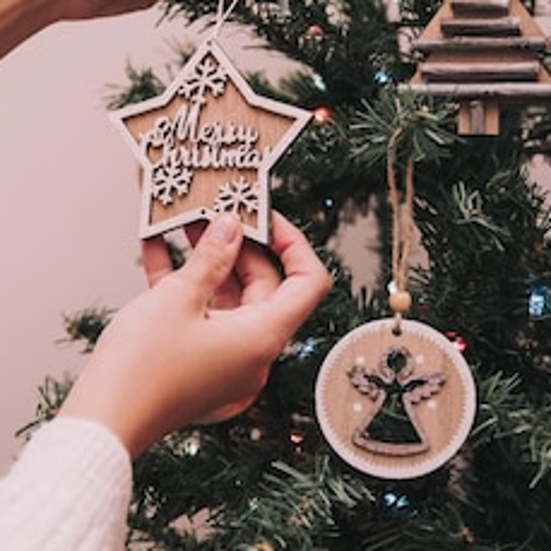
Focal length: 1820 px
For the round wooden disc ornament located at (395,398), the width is 6.4 centimetres.
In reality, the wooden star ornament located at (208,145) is 7.3 centimetres wide.
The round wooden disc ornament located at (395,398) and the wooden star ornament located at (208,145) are 12.8 centimetres apart.
